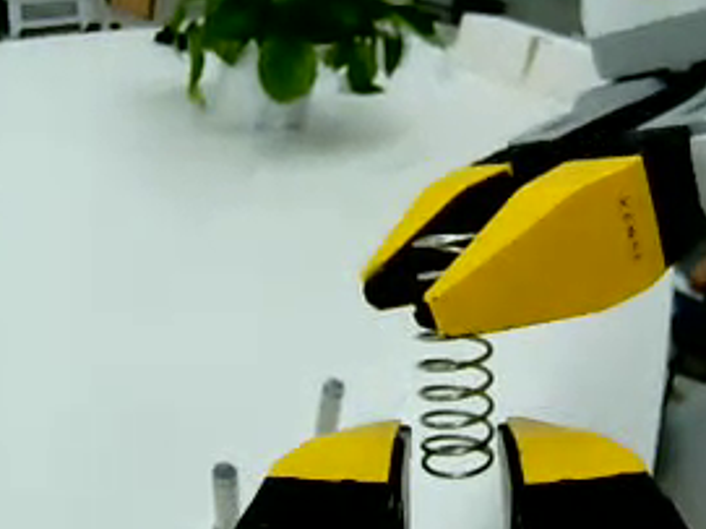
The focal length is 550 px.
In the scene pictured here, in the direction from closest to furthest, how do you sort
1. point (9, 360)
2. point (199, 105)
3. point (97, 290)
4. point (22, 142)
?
point (9, 360), point (97, 290), point (22, 142), point (199, 105)

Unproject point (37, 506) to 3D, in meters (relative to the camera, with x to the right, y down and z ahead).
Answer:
(-0.169, 0.133, 0.237)

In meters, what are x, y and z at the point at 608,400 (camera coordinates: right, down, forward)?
(0.191, 0.112, 0.386)

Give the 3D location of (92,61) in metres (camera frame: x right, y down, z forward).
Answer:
(-0.487, -0.340, 0.876)

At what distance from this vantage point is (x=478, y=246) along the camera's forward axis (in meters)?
0.099

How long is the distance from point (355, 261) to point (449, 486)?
9.68 inches

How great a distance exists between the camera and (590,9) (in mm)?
170

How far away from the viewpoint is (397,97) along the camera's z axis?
1.041 meters

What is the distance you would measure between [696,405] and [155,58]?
1.021 metres

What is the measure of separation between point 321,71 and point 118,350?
891 mm

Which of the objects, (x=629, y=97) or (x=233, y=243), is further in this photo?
(x=233, y=243)

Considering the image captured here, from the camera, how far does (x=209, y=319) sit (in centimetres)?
40.1

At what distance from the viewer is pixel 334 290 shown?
1.519 feet

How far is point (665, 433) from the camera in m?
0.366

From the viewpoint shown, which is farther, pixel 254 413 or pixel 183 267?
pixel 183 267

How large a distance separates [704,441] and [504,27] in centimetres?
142.5

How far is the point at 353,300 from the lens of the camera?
454 mm

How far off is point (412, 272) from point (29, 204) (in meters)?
0.482

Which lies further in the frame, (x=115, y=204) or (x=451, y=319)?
(x=115, y=204)

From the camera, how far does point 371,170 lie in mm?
693

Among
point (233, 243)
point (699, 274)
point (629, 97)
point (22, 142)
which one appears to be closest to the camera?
point (629, 97)

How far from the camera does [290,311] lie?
427 mm

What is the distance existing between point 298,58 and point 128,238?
32.2 cm
